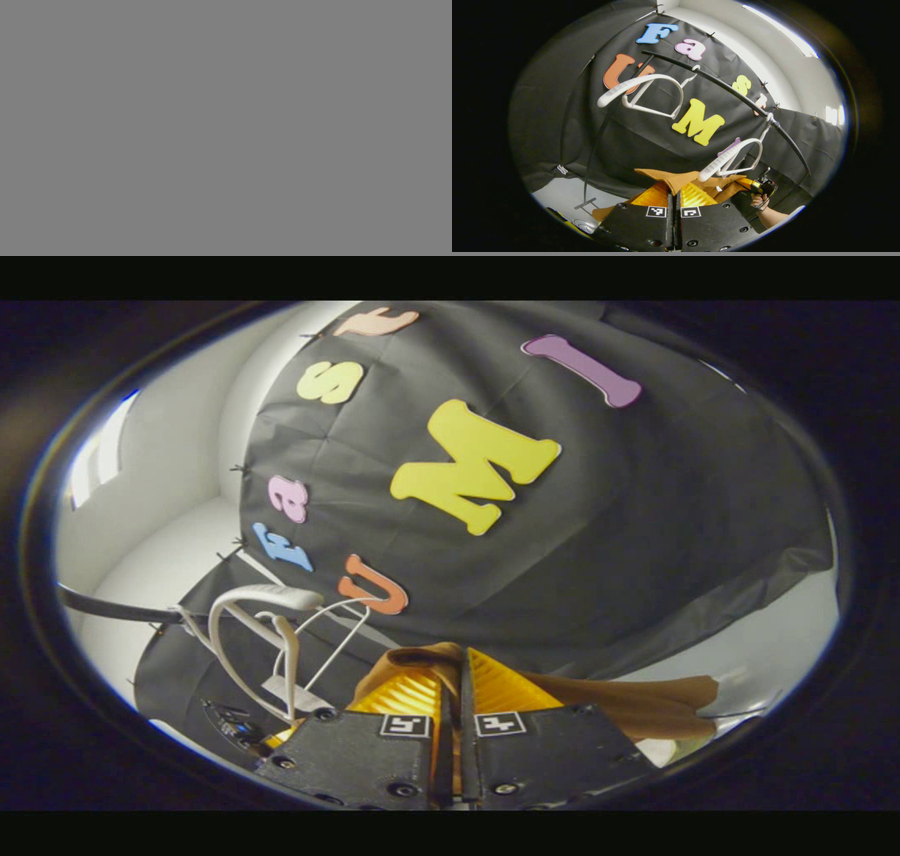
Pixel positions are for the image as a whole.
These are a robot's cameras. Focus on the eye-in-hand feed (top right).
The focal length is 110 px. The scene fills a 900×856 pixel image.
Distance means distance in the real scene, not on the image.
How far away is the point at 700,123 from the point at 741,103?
0.410 metres

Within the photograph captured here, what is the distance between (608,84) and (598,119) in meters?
0.256

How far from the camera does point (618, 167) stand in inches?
29.07

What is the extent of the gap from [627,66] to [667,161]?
0.760 meters

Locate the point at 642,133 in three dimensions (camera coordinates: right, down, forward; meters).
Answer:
(-0.202, 0.034, 0.667)

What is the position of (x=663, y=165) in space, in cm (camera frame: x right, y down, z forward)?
(-8.6, 30.3, 77.1)

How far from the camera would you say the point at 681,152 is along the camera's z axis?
76.1 centimetres

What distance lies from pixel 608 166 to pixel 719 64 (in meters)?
1.225

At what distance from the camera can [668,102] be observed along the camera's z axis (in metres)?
0.645

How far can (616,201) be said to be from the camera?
0.748 m

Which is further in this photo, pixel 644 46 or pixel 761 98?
pixel 761 98

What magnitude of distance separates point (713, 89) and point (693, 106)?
20.7cm

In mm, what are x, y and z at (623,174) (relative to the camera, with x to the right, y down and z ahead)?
(-416, 421, 770)

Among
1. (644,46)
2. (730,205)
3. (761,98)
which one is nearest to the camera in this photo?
(730,205)

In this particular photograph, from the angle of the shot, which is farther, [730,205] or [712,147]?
[712,147]

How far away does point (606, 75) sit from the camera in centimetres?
51.0

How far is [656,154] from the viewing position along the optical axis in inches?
28.83

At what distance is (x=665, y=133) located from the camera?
0.698 m

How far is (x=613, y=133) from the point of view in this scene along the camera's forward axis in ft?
2.068

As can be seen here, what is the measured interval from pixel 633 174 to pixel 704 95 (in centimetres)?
85.7

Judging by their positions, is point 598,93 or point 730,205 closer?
point 730,205

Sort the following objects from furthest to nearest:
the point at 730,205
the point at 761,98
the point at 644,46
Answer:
the point at 761,98, the point at 644,46, the point at 730,205

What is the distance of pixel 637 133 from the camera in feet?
2.169
